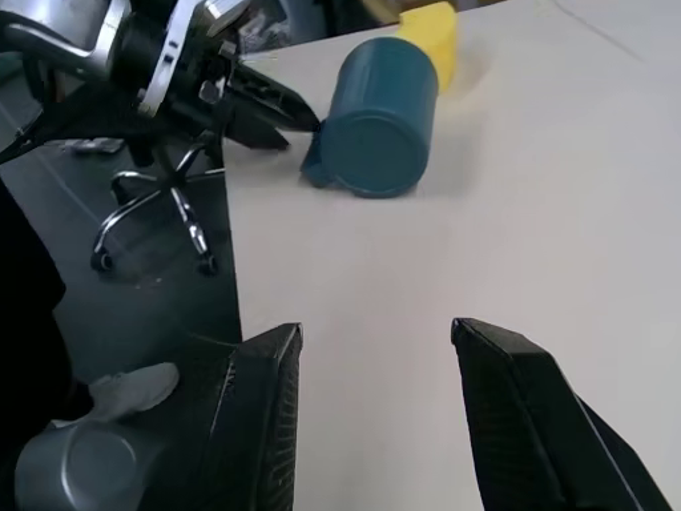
direct distance the mug–the yellow block: 175 mm
the mug or the yellow block in front: the mug
the mug aperture needed: 71 mm
